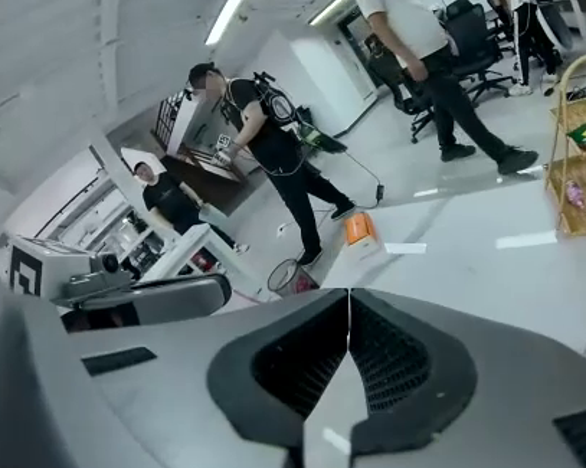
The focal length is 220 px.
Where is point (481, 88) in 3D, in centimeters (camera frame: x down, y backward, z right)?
(-147.0, -137.2, 193.3)

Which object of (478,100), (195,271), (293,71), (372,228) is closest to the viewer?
(372,228)

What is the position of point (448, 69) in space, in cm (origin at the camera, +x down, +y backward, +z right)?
(-84.8, -73.1, 78.9)

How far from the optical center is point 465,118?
0.81 m

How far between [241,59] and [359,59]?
334.0cm

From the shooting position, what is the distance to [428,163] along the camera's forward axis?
1.50m

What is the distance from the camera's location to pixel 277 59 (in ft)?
12.44

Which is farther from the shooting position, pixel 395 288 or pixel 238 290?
pixel 238 290

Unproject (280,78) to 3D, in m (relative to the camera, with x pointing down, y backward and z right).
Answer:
(-3.341, -4.073, -0.450)

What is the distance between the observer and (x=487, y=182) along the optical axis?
944 mm

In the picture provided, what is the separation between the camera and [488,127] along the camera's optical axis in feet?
3.80

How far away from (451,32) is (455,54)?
0.32 metres

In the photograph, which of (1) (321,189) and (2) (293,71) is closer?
(1) (321,189)

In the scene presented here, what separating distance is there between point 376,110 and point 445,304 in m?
4.78

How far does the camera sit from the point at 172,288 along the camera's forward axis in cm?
15.1

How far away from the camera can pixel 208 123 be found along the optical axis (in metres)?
5.03

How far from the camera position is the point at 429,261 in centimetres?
50.9

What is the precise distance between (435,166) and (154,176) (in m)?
2.99

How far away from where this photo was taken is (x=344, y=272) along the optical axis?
2.348 feet

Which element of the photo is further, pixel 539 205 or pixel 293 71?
pixel 293 71

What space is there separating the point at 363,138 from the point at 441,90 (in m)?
2.47

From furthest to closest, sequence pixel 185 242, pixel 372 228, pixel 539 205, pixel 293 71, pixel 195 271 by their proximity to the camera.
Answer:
pixel 293 71
pixel 195 271
pixel 185 242
pixel 372 228
pixel 539 205

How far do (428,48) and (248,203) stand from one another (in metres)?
3.95
